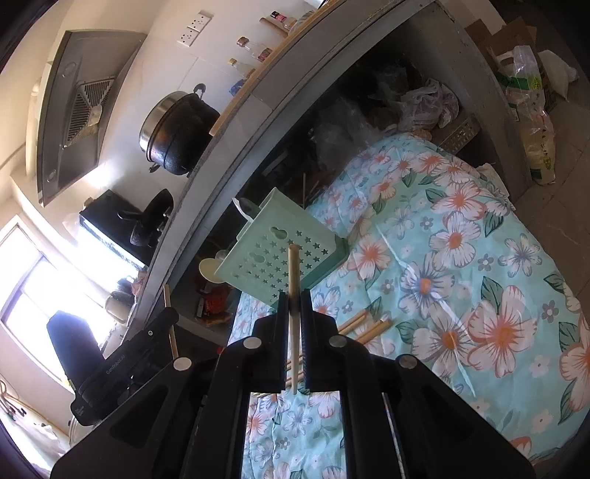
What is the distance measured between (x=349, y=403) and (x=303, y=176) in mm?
832

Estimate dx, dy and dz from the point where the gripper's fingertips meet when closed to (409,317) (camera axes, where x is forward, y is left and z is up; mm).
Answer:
(61, -112, -36)

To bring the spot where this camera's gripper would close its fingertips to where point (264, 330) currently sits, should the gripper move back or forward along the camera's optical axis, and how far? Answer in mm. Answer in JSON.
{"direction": "back", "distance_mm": 36}

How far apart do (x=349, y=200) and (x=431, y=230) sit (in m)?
0.198

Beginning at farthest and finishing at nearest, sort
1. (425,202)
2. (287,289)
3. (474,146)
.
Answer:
(474,146) > (287,289) > (425,202)

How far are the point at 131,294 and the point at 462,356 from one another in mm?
1689

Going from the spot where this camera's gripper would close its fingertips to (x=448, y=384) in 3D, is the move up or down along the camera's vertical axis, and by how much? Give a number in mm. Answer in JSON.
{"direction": "down", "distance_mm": 77}

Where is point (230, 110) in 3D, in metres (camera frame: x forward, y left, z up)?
(0.382, 0.122, 0.263)

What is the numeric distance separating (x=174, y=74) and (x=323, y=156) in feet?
2.731

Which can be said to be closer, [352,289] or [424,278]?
[424,278]

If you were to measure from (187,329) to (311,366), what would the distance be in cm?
115.0

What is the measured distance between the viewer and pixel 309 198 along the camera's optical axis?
63.2cm

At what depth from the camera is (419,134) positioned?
49.2 cm

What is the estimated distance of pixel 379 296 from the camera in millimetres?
238

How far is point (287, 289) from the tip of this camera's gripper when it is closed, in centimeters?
25.8

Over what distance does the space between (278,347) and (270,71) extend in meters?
0.431

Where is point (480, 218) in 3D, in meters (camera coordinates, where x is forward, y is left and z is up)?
(0.176, -0.197, 0.026)

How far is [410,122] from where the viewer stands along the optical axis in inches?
19.49

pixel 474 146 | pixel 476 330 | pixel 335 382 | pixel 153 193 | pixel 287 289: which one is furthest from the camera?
pixel 153 193

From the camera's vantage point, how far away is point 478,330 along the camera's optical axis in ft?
0.425

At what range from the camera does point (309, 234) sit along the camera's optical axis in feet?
1.036

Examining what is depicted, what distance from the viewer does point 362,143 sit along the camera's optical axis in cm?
55.8

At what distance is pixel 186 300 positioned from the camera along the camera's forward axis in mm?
1007

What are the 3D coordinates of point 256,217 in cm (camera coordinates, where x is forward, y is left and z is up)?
(30.4, 4.9, 3.5)

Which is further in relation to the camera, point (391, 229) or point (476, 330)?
point (391, 229)

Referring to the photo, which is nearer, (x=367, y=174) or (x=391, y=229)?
(x=391, y=229)

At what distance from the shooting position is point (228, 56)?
691 millimetres
